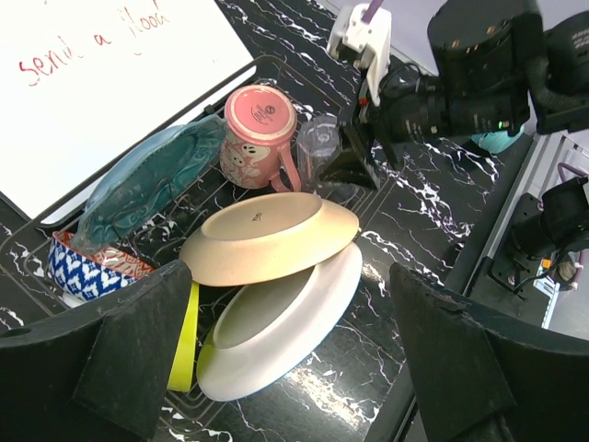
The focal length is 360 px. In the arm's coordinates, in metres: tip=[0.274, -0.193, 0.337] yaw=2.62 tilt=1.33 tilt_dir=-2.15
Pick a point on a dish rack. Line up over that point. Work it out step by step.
Dish rack: pixel (156, 243)
Where the gripper would land: (249, 336)
Gap right in the picture ≈ -0.115 m
Gap up in the picture ≈ 0.136 m
Picture right, in the arm's axes = (cos(yaw), sin(yaw)) = (cos(2.62), sin(2.62)) = (-0.867, 0.498)
Picture up, in the arm's axes = (-sin(yaw), cos(yaw)) = (-0.498, -0.867)
Move = gap right · picture right + gap up · picture up = -0.115 · (-0.867, 0.498) + 0.136 · (-0.498, -0.867) = (0.032, -0.175) m
New position = tip + move = (0.274, -0.193) + (0.032, -0.175) = (0.306, -0.368) m
Distance to move = √(0.032² + (-0.175)²) = 0.178 m
Lined up to begin with (within 0.02 m)? 0.178 ≥ 0.02, so no
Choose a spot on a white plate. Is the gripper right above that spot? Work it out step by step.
White plate: pixel (274, 321)
Where the gripper would land: (249, 336)
Gap right in the picture ≈ 0.018 m
Gap up in the picture ≈ 0.010 m
Picture right, in the arm's axes = (cos(yaw), sin(yaw)) = (cos(2.62), sin(2.62)) = (-0.867, 0.498)
Picture up, in the arm's axes = (-sin(yaw), cos(yaw)) = (-0.498, -0.867)
Move = gap right · picture right + gap up · picture up = 0.018 · (-0.867, 0.498) + 0.010 · (-0.498, -0.867) = (-0.021, 0.000) m
New position = tip + move = (0.274, -0.193) + (-0.021, 0.000) = (0.253, -0.193) m
Distance to move = √((-0.021)² + 0.000²) = 0.021 m
Lined up (within 0.02 m)? 0.021 ≥ 0.02, so no
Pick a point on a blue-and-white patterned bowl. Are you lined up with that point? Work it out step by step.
Blue-and-white patterned bowl: pixel (90, 276)
Where the gripper would land: (249, 336)
Gap right in the picture ≈ -0.145 m
Gap up in the picture ≈ 0.052 m
Picture right, in the arm's axes = (cos(yaw), sin(yaw)) = (cos(2.62), sin(2.62)) = (-0.867, 0.498)
Picture up, in the arm's axes = (-sin(yaw), cos(yaw)) = (-0.498, -0.867)
Move = gap right · picture right + gap up · picture up = -0.145 · (-0.867, 0.498) + 0.052 · (-0.498, -0.867) = (0.100, -0.117) m
New position = tip + move = (0.274, -0.193) + (0.100, -0.117) = (0.374, -0.310) m
Distance to move = √(0.100² + (-0.117)²) = 0.154 m
Lined up (within 0.02 m)? 0.154 ≥ 0.02, so no
